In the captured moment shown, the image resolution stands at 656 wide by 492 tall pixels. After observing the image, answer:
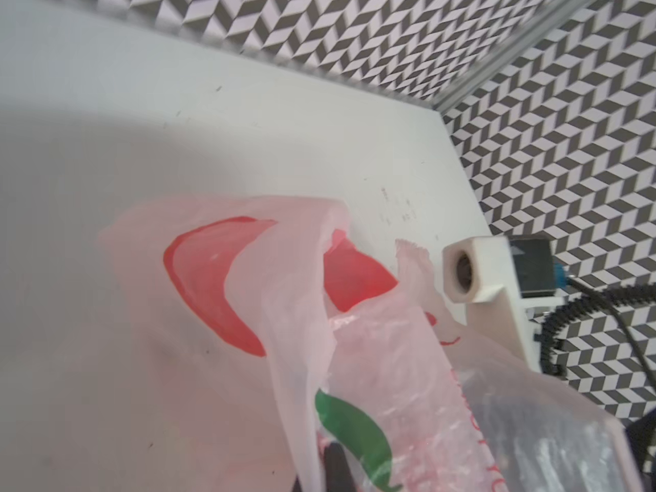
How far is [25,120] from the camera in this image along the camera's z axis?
0.691 ft

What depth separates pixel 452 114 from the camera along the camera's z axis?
0.787 m

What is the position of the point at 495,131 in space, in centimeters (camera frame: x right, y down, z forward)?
(34.1, -21.8, 74.1)

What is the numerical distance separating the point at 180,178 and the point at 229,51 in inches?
7.17

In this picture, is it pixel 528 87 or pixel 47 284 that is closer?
pixel 47 284

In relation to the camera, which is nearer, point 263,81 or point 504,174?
point 263,81

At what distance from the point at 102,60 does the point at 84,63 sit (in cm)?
1.6

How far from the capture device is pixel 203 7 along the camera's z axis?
324 millimetres

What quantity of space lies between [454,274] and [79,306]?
0.724 feet

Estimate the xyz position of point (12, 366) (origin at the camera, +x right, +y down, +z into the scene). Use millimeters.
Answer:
(-164, 58, 164)

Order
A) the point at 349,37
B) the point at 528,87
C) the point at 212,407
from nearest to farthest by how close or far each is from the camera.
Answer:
the point at 212,407 < the point at 349,37 < the point at 528,87

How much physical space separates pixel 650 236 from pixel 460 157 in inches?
13.50

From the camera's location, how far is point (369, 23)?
1.498 ft

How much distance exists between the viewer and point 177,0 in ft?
1.004

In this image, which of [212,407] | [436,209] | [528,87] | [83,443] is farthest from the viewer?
[528,87]

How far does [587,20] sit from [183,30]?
674 millimetres

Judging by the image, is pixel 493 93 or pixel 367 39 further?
pixel 493 93

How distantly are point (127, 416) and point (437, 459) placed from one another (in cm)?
18.0

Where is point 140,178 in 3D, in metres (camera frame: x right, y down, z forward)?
(-0.143, -0.048, 0.253)

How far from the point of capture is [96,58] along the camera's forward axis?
0.868 ft

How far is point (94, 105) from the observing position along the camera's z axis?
249 millimetres

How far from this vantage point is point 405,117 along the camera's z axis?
0.633 m

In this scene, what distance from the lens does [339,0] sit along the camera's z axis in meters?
0.398
